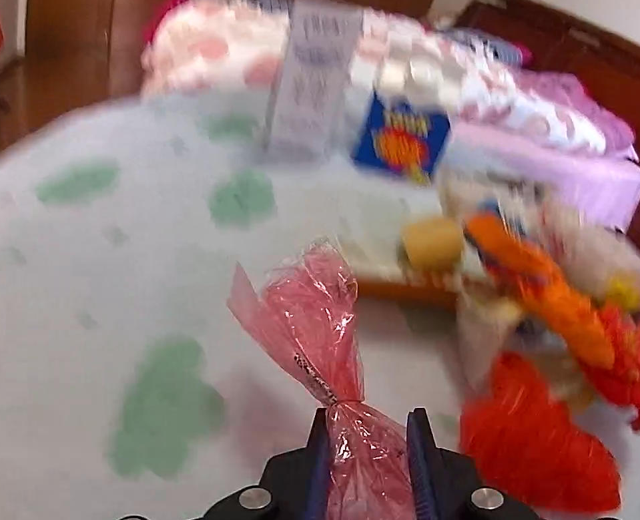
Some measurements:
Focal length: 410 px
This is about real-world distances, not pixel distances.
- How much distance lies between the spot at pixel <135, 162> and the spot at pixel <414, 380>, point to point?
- Straight line: 24.8 centimetres.
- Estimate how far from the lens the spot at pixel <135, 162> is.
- Close to 28.5 centimetres.
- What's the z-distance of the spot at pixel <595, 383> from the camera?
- 14.2 centimetres or so.
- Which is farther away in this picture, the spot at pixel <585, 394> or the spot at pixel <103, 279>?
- The spot at pixel <103, 279> sits farther back.
